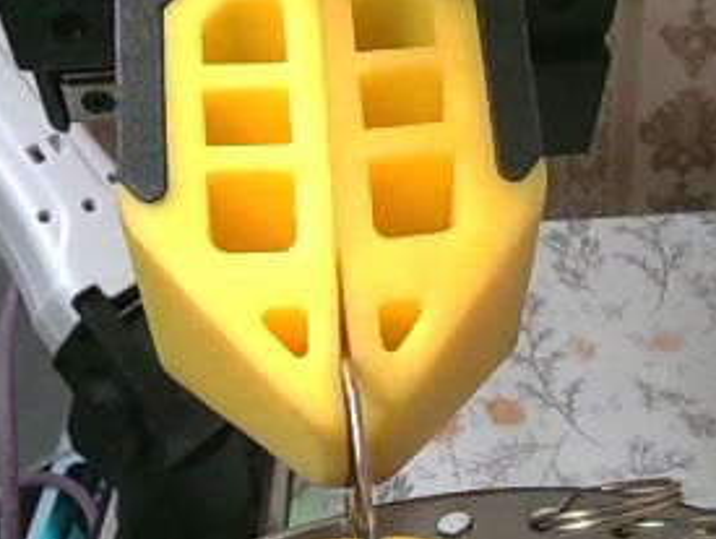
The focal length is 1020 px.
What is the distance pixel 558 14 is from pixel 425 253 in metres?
0.074

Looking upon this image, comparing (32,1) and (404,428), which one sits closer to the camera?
(404,428)

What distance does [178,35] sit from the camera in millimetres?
124

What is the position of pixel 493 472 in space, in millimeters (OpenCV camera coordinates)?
(68, 101, 516)

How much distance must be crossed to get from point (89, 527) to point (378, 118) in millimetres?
439

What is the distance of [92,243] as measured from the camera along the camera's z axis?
1.342ft

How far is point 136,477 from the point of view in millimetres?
428

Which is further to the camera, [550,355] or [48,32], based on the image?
[550,355]

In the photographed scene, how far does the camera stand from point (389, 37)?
0.437 ft

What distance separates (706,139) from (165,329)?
674 mm

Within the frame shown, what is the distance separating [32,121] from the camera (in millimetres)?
414

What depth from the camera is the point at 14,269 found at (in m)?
0.421

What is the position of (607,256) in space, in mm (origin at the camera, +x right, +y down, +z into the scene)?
(160, -9, 651)

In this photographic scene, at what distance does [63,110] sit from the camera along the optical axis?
184mm

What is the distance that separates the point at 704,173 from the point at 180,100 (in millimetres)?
688

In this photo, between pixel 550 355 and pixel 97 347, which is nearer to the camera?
pixel 97 347

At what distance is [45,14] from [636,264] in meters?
0.532

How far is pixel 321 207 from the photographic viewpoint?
0.116m

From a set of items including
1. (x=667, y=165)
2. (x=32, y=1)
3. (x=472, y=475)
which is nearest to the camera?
(x=32, y=1)

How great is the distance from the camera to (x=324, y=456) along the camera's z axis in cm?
11.3

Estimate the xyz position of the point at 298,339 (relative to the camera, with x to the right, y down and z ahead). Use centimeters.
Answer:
(-0.7, 0.8, 11.5)

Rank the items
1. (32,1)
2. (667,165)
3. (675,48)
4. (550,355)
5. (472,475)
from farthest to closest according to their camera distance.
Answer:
(667,165) → (675,48) → (550,355) → (472,475) → (32,1)

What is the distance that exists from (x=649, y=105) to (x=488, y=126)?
0.634 m
